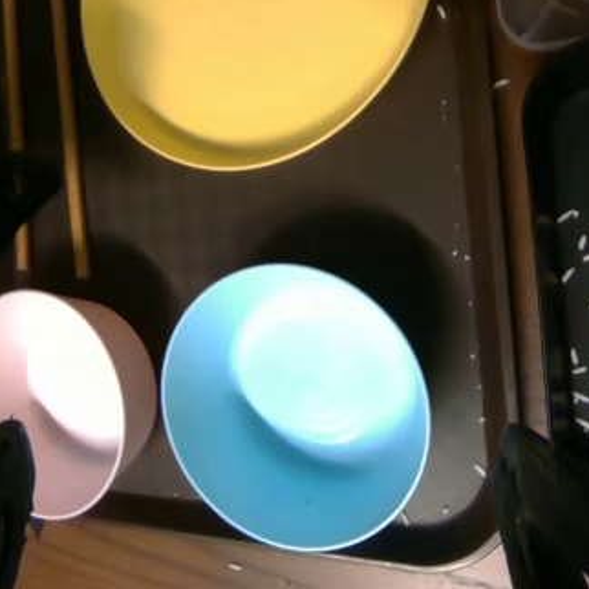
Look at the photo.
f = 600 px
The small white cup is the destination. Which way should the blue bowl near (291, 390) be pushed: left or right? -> Left.
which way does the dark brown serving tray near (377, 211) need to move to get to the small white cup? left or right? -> Left.
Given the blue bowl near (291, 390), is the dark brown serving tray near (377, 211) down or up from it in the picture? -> Up.
